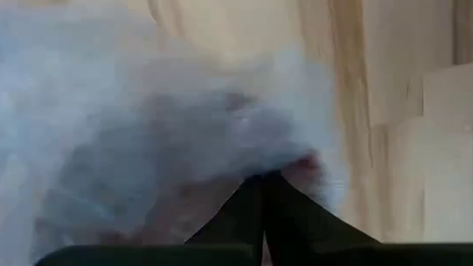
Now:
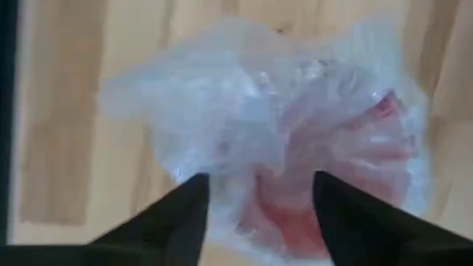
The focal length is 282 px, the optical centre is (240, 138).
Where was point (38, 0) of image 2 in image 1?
out of view
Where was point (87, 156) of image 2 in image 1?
out of view
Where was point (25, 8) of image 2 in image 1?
out of view
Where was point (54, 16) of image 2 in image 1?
out of view
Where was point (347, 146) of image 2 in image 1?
hidden
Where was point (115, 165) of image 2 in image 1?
out of view
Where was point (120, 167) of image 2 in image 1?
out of view
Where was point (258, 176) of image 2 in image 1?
out of view
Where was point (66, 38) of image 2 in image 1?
out of view
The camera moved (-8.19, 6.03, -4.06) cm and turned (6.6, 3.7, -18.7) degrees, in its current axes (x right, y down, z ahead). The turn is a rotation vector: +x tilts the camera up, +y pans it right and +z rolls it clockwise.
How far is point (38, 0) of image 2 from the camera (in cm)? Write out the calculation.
In image 1: out of view, so can't triangulate
Estimated depth ≈ 17.7 cm
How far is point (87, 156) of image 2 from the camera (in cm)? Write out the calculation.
In image 1: out of view, so can't triangulate
Estimated depth ≈ 19.8 cm
